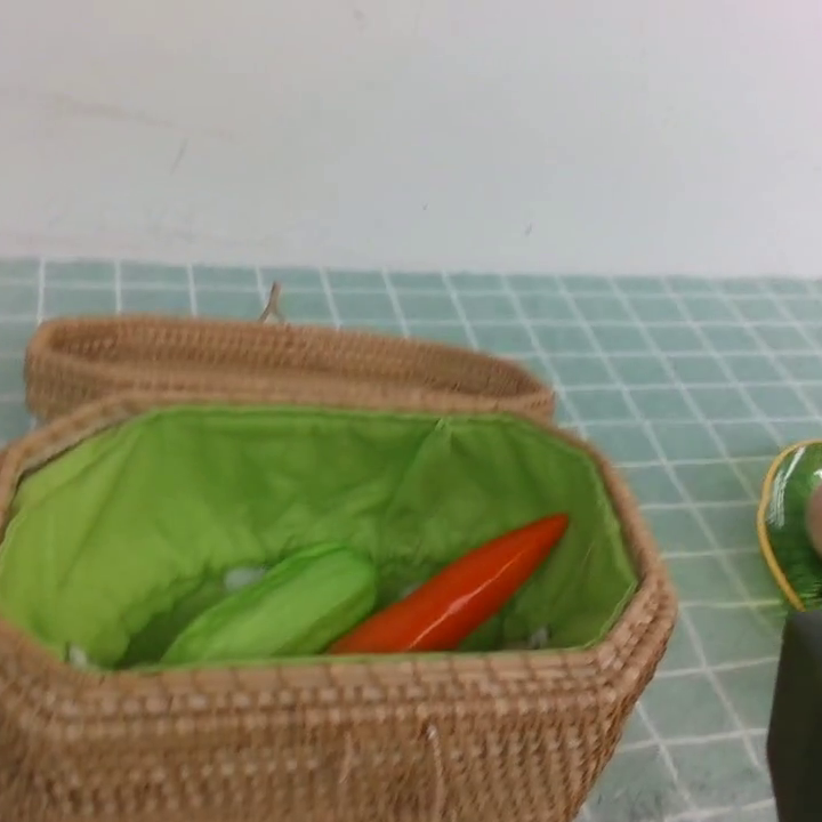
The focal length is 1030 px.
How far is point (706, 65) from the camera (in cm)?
73.7
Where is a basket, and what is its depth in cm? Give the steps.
Location: (95, 355)
Opposite edges: (26, 352), (477, 352)
Size in the image = 477 - 26 = 451 px
Actual size ~ 24.3 cm
Depth = focal length * actual size / size in the image = 1030 * 24.3 / 451 = 55.5 cm
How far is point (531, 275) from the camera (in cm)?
81.5
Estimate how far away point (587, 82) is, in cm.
72.2
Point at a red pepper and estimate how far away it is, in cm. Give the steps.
Location: (460, 597)
Opposite edges: (440, 571), (478, 627)
Size in the image = sqrt((478 - 440)**2 + (627 - 571)**2) = 68 px
Actual size ~ 2.9 cm
Depth = focal length * actual size / size in the image = 1030 * 2.9 / 68 = 43.9 cm
